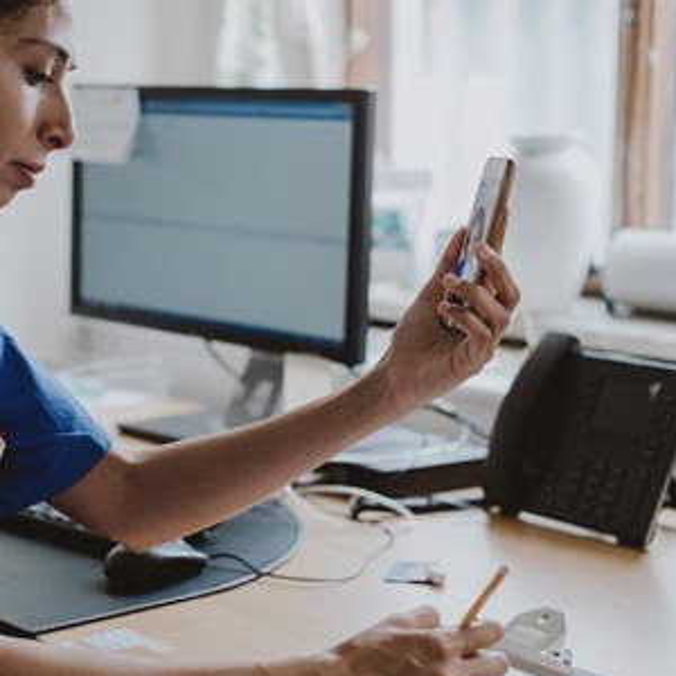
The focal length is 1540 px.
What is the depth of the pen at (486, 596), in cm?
111.0
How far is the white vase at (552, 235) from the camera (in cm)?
209.0
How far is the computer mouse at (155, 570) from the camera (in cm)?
145.8
